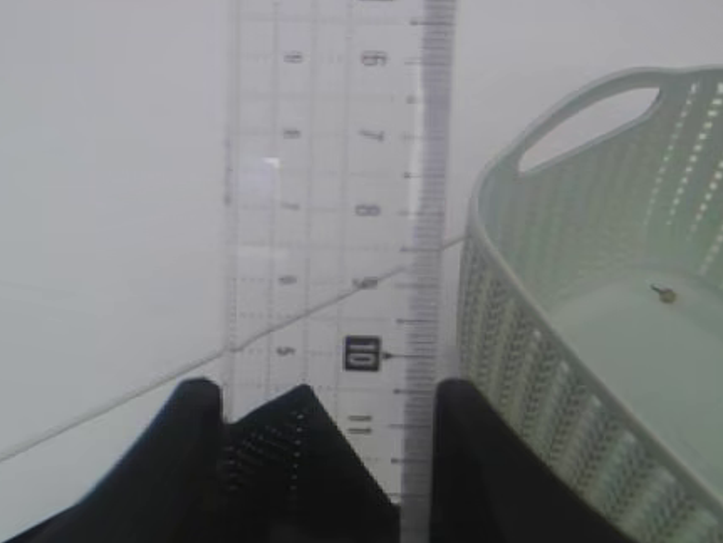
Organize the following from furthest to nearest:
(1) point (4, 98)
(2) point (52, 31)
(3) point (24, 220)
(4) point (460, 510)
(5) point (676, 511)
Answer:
(2) point (52, 31), (1) point (4, 98), (3) point (24, 220), (5) point (676, 511), (4) point (460, 510)

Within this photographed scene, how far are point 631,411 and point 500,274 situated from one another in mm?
47

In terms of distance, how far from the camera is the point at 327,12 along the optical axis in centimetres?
10.8

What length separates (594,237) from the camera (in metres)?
0.320

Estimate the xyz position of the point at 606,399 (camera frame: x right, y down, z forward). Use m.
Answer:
(0.058, 0.030, 0.202)

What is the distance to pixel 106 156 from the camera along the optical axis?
36.7cm

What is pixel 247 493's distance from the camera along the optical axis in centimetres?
12.2

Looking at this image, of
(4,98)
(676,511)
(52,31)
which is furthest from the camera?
(52,31)

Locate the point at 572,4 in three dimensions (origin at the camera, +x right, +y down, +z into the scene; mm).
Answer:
(124, -158, 489)

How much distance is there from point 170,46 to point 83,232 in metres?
0.137

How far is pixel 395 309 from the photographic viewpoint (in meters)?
0.115

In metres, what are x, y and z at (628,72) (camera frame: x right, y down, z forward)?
(0.086, -0.065, 0.271)

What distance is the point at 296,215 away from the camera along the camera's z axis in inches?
4.44

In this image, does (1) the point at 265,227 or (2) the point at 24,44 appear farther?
(2) the point at 24,44

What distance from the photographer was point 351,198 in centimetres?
11.2

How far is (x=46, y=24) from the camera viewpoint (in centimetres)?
42.7

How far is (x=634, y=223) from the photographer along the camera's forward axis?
13.00 inches

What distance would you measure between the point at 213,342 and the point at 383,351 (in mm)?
201

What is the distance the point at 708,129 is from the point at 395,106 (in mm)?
234

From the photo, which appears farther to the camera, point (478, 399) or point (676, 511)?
point (676, 511)

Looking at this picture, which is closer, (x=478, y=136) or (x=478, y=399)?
(x=478, y=399)

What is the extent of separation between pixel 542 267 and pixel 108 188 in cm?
18.6

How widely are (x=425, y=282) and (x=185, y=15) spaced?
37.5 centimetres
